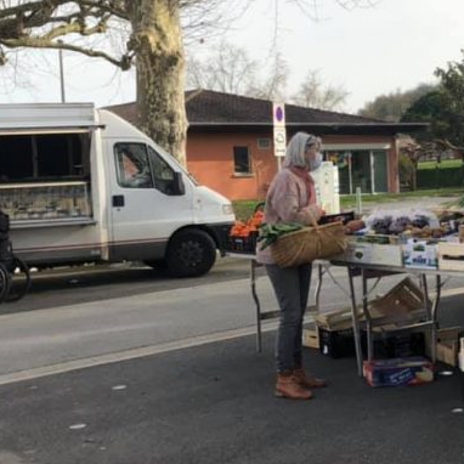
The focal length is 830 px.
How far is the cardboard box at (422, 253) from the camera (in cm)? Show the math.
Edge pixels: (402, 253), (437, 253)
Actual size: about 23.5 cm
Size in the image = 437 - 402 = 35 px
Depth = focal length * actual size / size in the image = 830 * 23.5 / 35 = 557.3 cm
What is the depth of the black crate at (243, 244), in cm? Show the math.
Edge pixels: (228, 243), (257, 243)
Actual size: about 24.8 cm
Size in the image = 257 - 228 = 29 px
Depth = focal length * actual size / size in the image = 830 * 24.8 / 29 = 709.8 cm
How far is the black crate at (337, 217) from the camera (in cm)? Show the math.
Edge pixels: (318, 221), (355, 217)
Actual size: about 29.2 cm
Size in the image = sqrt((355 - 318)^2 + (221 - 217)^2) = 37 px
Depth = focal length * actual size / size in the image = 830 * 29.2 / 37 = 655.0 cm
